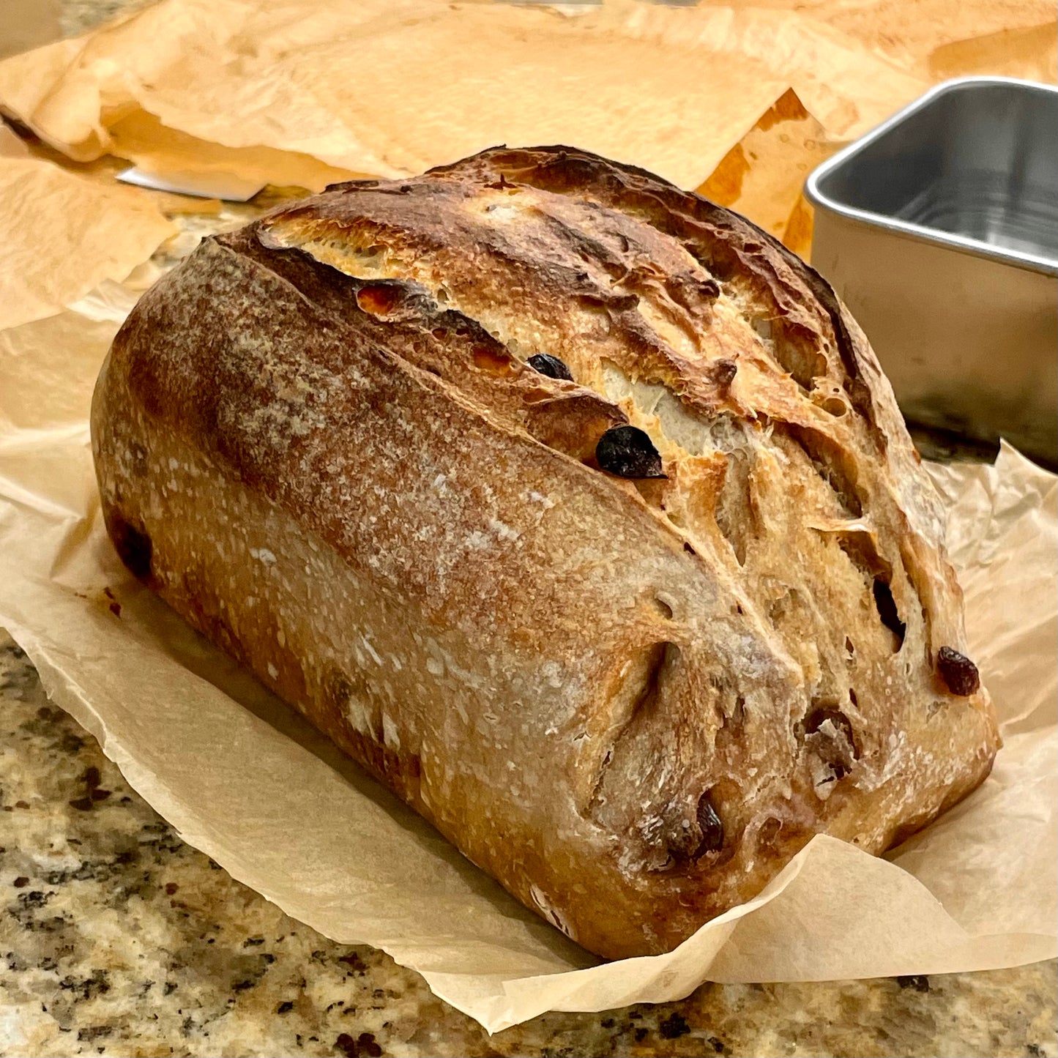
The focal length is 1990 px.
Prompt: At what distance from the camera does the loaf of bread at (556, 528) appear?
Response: approx. 16.2 inches

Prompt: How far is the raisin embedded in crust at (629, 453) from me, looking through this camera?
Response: approx. 16.4 inches

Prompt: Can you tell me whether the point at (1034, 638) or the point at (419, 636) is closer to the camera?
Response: the point at (419, 636)

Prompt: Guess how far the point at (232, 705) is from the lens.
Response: approx. 18.9 inches

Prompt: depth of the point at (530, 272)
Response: approx. 17.8 inches

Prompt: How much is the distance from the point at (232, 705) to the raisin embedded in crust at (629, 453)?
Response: approx. 5.0 inches

